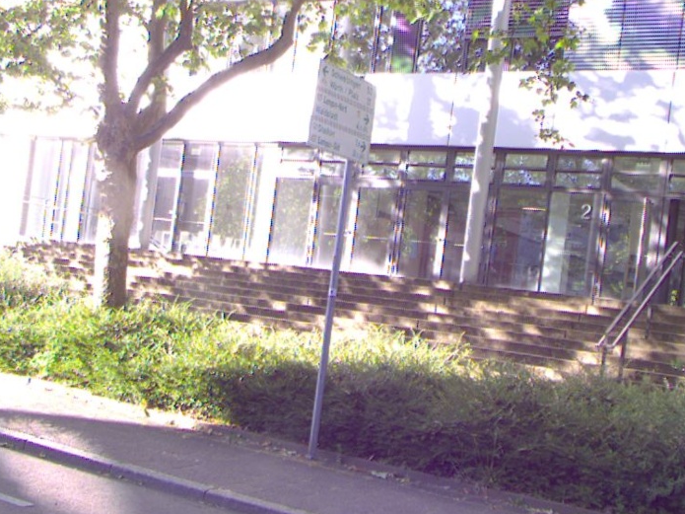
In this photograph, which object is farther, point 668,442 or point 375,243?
point 375,243

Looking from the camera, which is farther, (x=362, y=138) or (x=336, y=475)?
(x=362, y=138)

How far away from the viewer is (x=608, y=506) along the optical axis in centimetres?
813

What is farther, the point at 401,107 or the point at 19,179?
the point at 19,179

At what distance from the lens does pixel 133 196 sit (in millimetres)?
12112

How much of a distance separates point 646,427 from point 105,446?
4796mm

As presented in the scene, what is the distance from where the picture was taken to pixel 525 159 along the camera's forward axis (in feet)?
89.9

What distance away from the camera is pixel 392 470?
892cm

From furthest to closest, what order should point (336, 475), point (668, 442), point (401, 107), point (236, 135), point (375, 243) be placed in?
point (375, 243) → point (236, 135) → point (401, 107) → point (336, 475) → point (668, 442)

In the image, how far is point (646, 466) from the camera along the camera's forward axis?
7.94 meters

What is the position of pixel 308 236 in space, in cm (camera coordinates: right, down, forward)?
(-94, -55, 2685)

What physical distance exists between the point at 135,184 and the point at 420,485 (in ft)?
18.7

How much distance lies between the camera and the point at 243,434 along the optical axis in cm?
980

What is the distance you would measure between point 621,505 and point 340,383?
3109 mm

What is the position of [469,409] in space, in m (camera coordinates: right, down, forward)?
(1.19, 1.39, 9.14)

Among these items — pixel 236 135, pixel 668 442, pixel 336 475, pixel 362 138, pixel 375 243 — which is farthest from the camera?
pixel 375 243

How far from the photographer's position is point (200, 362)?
10499 mm

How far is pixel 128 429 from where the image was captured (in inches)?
381

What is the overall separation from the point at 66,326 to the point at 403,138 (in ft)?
44.6

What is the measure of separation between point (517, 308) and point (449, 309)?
1.20m

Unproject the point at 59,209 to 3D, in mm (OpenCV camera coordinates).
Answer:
(-7751, -1226, 26480)

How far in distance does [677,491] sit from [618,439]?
0.82m

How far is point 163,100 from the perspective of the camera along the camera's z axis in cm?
1193
